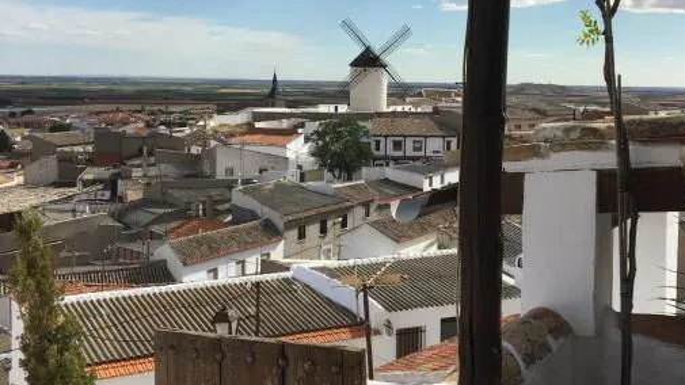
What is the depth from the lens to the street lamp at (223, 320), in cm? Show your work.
Edge pixels: (224, 304), (224, 335)
Real size across the view ≈ 21.2 cm
Size in the image = 335 - 304 = 31 px
Focal length ≈ 760 px
Distance = focal length × real size / size in the image = 760 × 21.2 / 31 = 519.7 cm
